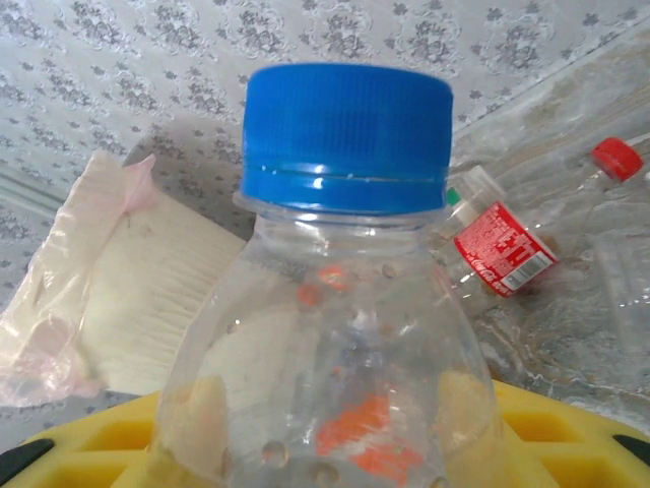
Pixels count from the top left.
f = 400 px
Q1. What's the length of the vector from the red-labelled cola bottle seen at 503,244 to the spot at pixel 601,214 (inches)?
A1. Roughly 3.3 in.

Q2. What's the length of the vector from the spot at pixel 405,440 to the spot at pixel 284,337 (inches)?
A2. Roughly 1.1 in.

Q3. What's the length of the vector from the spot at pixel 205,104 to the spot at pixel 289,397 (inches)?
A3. Roughly 19.0 in.

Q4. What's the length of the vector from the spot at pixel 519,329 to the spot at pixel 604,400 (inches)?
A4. Roughly 2.8 in.

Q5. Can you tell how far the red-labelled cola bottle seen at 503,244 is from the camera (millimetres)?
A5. Estimated at 279 mm.

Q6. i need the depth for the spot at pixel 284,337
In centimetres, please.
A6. About 7.4 cm from the camera.

